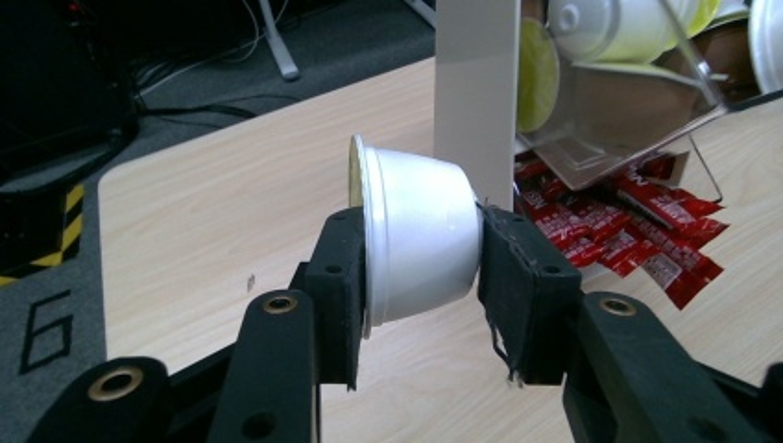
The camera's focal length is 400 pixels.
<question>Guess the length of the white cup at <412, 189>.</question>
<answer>41 mm</answer>
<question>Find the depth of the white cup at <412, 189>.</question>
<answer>97 mm</answer>
